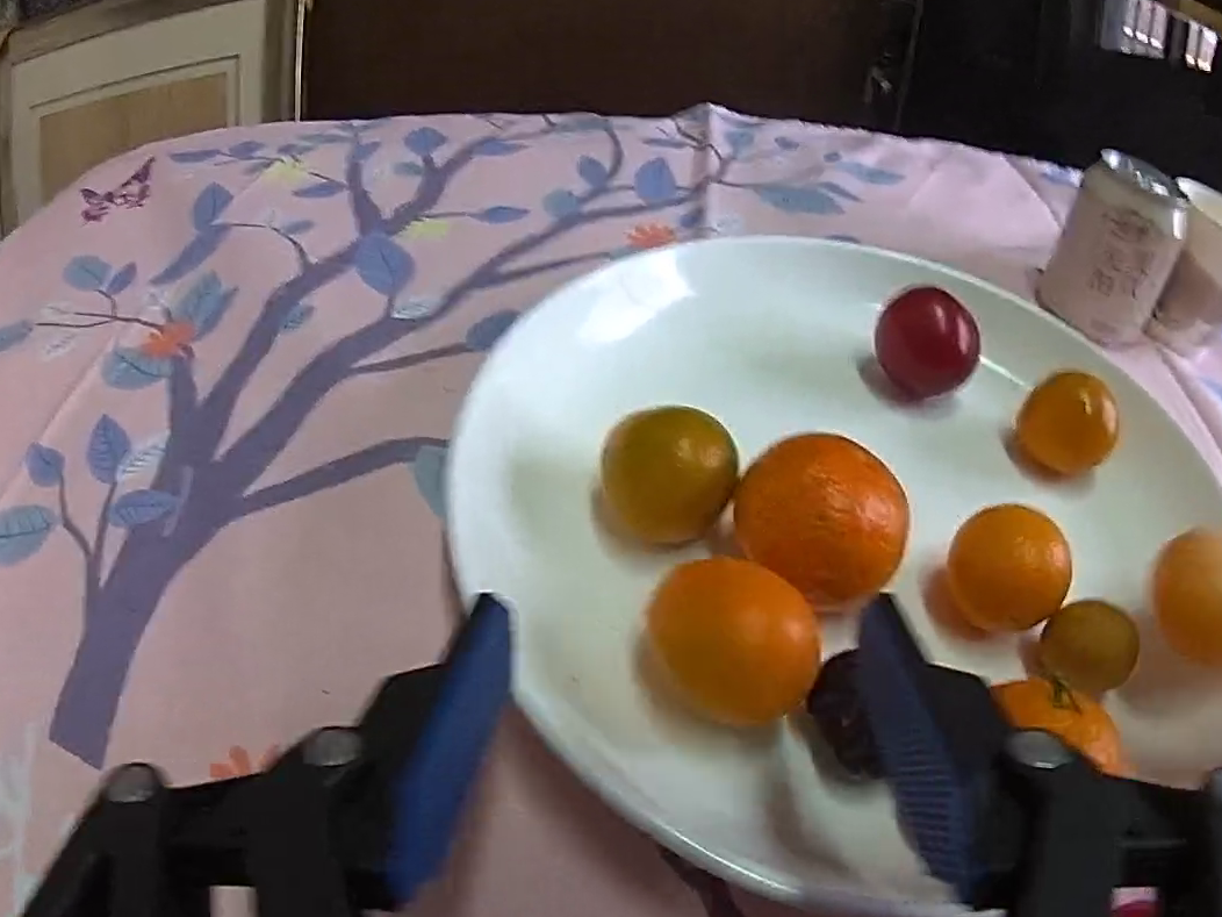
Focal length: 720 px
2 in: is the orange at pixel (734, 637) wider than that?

No

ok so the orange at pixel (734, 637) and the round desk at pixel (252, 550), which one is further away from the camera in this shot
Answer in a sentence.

For the orange at pixel (734, 637) versus the round desk at pixel (252, 550), the deeper object is the round desk.

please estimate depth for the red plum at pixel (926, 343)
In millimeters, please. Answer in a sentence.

Seen from the camera, the red plum at pixel (926, 343) lies at a depth of 241 mm.

